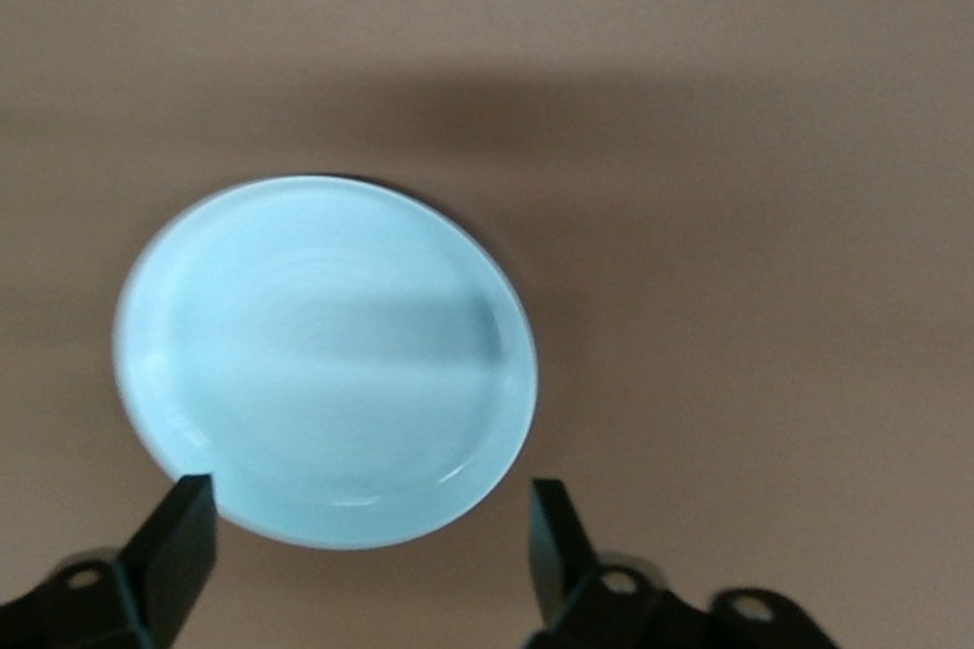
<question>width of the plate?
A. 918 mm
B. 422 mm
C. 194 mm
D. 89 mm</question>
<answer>C</answer>
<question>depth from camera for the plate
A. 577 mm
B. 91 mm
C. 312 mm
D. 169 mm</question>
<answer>C</answer>
